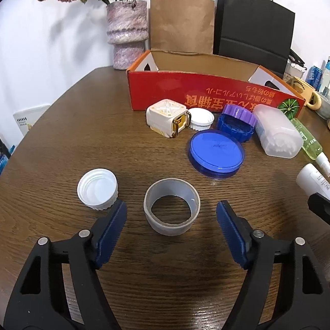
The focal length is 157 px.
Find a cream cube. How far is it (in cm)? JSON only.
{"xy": [167, 118], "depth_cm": 18.1}
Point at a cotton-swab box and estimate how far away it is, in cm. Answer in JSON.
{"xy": [277, 134], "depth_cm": 16.6}
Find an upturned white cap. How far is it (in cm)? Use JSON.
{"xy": [97, 193], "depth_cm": 12.7}
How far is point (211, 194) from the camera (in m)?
0.15
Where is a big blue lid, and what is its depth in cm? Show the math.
Pixel: (216, 153)
Endpoints: (192, 135), (238, 167)
Span in pixels = sqrt((238 - 192)^2 + (167 - 135)^2) = 56 px
Real span: about 6.4 cm
Depth = focal length * real span / span in pixels = 157 * 6.4 / 56 = 17.9 cm
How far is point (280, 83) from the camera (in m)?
0.27
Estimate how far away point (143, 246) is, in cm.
11.4
